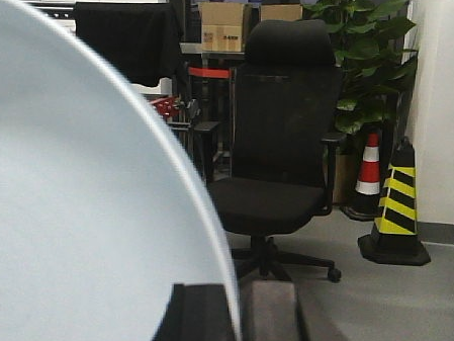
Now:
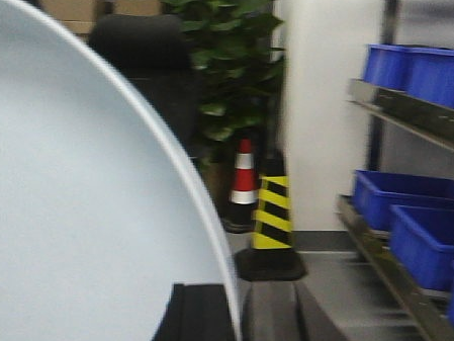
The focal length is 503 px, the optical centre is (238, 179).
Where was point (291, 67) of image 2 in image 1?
[423, 66]
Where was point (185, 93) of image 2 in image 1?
[322, 89]
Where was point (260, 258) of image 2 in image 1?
[384, 242]
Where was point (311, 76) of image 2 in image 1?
[443, 73]
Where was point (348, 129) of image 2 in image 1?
out of view
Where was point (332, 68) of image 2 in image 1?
out of view
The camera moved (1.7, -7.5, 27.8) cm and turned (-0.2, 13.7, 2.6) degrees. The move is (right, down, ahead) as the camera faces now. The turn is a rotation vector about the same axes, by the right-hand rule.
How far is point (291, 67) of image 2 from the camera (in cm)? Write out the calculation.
Same point in image 1: (423, 66)
Lens distortion: small
With the camera's turn undone = (423, 66) rotated by (0.2, -13.7, -2.6) degrees = (290, 65)
Parallax in y = 65 - 67 = -2 px, too small to triangulate
Estimated depth: about 247.3 cm
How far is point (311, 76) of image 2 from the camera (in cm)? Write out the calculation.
Same point in image 1: (443, 73)
Lens distortion: small
With the camera's turn undone = (443, 73) rotated by (0.2, -13.7, -2.6) degrees = (308, 72)
Parallax in y = 72 - 76 = -4 px, too small to triangulate
Estimated depth: about 242.2 cm
